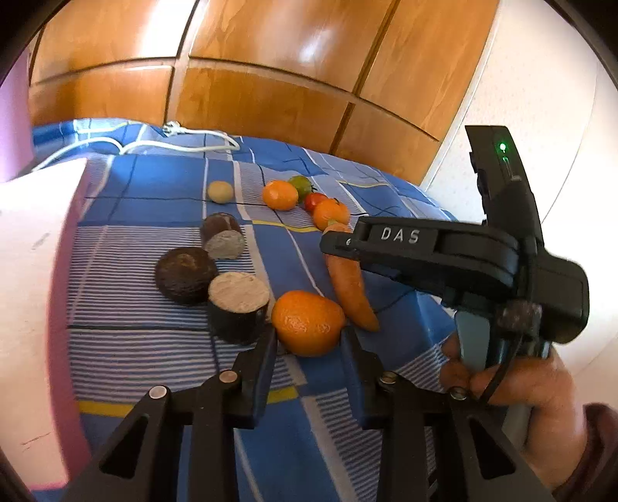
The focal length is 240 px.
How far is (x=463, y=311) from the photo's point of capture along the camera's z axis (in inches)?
4.05

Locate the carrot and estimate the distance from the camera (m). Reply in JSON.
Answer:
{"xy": [350, 286], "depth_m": 0.173}

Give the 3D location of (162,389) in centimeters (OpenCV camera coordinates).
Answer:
(-5.0, 4.2, 6.3)

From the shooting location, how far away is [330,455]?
0.295 ft

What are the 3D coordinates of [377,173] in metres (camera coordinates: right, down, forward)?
(0.165, -0.222, 0.504)

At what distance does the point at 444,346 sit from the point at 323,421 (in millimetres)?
76

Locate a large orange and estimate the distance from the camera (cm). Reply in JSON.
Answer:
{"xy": [307, 321], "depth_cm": 11.4}

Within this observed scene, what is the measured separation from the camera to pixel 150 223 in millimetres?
173

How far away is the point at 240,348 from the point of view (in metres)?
0.12

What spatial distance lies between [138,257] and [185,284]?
0.201 ft

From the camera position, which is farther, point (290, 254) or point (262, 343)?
point (290, 254)

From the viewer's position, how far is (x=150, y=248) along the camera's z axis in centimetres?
15.4

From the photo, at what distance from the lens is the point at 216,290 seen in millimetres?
119

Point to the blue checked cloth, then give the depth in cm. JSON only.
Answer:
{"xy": [155, 185], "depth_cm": 21.0}

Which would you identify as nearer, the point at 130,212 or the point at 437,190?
the point at 130,212

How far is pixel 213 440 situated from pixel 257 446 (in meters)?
0.06

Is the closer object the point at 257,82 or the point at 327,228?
the point at 327,228

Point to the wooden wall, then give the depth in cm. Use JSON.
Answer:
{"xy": [270, 77], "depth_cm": 35.6}

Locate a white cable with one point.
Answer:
(187,148)

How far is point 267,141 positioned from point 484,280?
1.497ft

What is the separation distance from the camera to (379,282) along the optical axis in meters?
0.20

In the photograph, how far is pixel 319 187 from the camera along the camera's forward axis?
0.34 m
